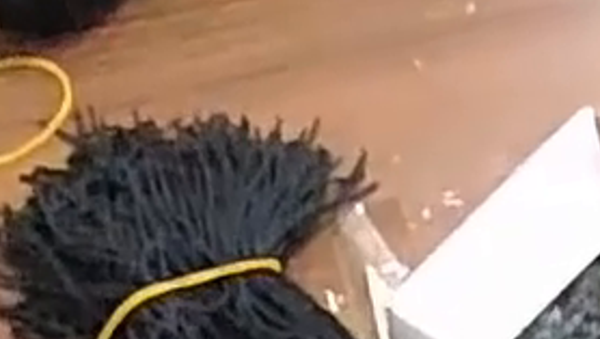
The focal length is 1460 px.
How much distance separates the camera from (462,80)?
1.610 ft

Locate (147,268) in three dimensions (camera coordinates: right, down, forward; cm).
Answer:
(-4.2, 2.8, 41.1)

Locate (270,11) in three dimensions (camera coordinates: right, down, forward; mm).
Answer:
(-10, -55, 521)

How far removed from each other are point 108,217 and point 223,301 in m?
0.05

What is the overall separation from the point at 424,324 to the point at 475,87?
0.12 metres

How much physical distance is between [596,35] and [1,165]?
204 mm

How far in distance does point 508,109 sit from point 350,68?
56 mm

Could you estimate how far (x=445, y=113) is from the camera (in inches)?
18.96

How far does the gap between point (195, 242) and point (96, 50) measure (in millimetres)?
122

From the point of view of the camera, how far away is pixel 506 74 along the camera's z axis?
1.609ft

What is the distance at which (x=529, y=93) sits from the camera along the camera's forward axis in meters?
0.48

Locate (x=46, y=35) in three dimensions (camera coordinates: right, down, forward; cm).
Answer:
(-8.8, -4.6, 51.8)

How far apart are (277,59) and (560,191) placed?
0.406ft

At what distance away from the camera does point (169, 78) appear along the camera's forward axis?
503 millimetres

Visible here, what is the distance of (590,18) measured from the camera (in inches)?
19.73

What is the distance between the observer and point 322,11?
518mm

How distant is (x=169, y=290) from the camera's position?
0.40 metres

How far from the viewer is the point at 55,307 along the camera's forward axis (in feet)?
1.41
